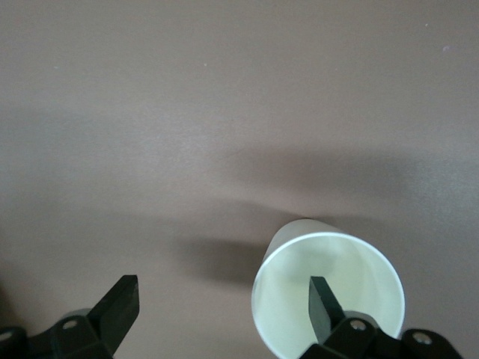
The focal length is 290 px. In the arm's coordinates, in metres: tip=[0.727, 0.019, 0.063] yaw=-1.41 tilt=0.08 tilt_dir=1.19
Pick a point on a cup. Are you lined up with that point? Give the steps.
Cup: at (308, 247)
Spot straight below the gripper: (235, 255)
Error right in the image ≈ 0.058 m
Error up in the image ≈ 0.008 m
Image right, in the arm's axes = (cos(yaw), sin(yaw)) = (cos(-1.41), sin(-1.41)) = (0.160, -0.987)
Image up, in the arm's axes = (-sin(yaw), cos(yaw)) = (0.987, 0.160)
Move = error right · image right + error up · image up = 0.058 · (0.160, -0.987) + 0.008 · (0.987, 0.160) = (0.017, -0.056) m
New position = tip + move = (0.727, 0.019) + (0.017, -0.056) = (0.744, -0.037) m
Distance to move = √(0.017² + (-0.056)²) = 0.059 m
Lined up (within 0.02 m)? 0.059 ≥ 0.02, so no
